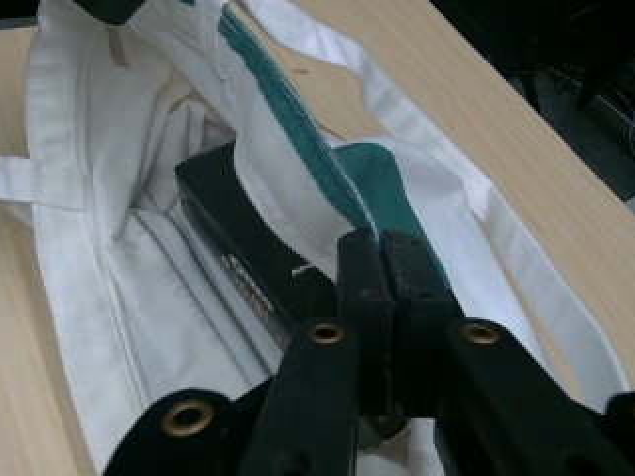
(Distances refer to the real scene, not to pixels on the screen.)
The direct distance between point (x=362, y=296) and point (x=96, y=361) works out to 18.5cm.
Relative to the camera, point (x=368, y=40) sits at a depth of 44.2cm.
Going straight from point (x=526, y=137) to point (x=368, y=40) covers 18.9cm.
